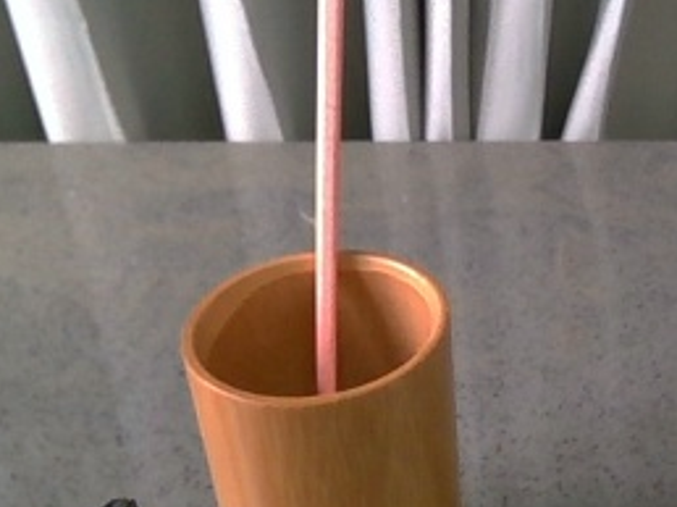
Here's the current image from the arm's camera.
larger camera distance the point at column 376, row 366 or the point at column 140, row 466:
The point at column 140, row 466.
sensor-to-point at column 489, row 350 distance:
514 millimeters.
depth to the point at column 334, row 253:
350 millimeters.
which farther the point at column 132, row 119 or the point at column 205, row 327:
The point at column 132, row 119.
